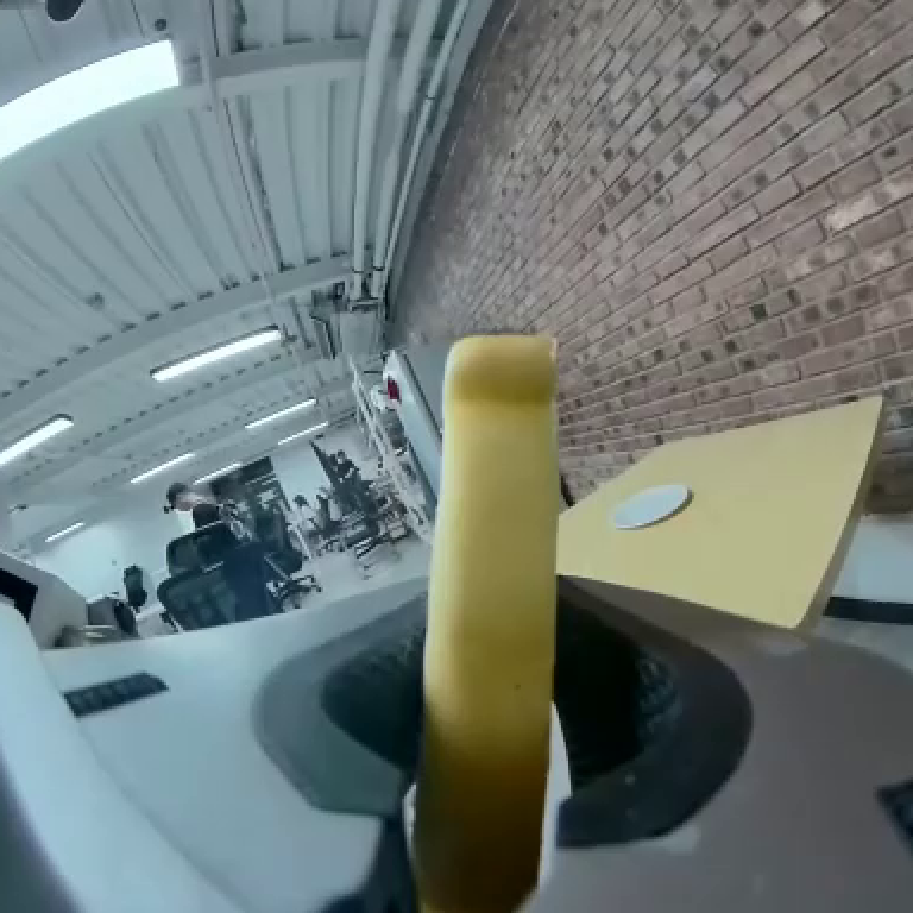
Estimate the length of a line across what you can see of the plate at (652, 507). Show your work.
Actual span ≈ 15.2 cm
Edges: (613, 522), (690, 489)
Span in pixels = sqrt((690 - 613)^2 + (522 - 489)^2) = 84 px
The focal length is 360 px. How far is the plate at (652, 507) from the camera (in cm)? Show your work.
Distance from the camera = focal length * actual span / span in pixels = 360 * 15.2 / 84 = 65.1 cm
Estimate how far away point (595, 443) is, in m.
1.70
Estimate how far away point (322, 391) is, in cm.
469.1
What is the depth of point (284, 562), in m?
3.98
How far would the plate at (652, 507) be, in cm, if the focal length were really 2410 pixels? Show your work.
Distance from the camera = focal length * actual span / span in pixels = 2410 * 15.2 / 84 = 436.1 cm
